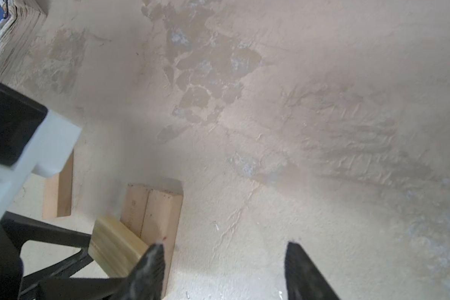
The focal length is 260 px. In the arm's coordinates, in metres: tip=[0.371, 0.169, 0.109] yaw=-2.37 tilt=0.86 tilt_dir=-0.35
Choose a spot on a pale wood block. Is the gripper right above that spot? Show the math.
Pale wood block: at (116, 250)
Going straight down, the gripper lands at: (282, 231)
Error right in the image ~ -0.119 m
Error up in the image ~ -0.016 m
Image right, in the arm's axes = (cos(yaw), sin(yaw)) = (cos(-2.37), sin(-2.37)) = (-0.717, -0.697)
Image up, in the arm's axes = (-sin(yaw), cos(yaw)) = (0.697, -0.717)
Move = error right * image right + error up * image up = -0.119 * (-0.717, -0.697) + (-0.016) * (0.697, -0.717) = (0.074, 0.094) m
Target = tip + move = (0.371, 0.169) + (0.074, 0.094) = (0.445, 0.263) m
Distance to move = sqrt(0.074**2 + 0.094**2) = 0.120 m
Lined up (within 0.02 m)? 0.120 >= 0.02, so no
